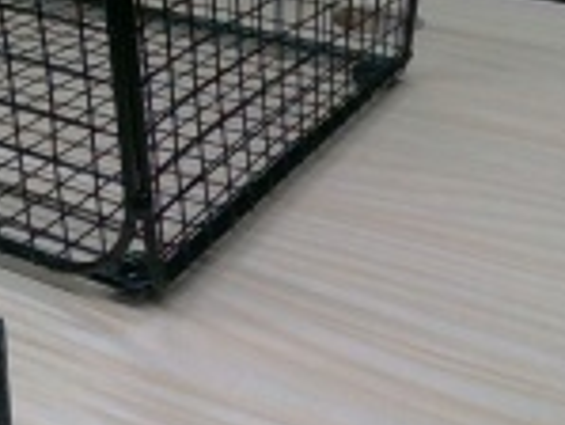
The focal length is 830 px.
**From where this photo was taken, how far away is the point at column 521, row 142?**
333mm

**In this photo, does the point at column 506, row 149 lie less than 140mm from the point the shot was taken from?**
no

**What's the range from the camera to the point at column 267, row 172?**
286mm

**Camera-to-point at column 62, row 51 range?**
395mm

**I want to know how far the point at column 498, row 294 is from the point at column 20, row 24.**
296mm

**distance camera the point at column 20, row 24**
431mm

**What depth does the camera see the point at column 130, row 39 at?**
194mm

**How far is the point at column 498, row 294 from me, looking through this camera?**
248mm

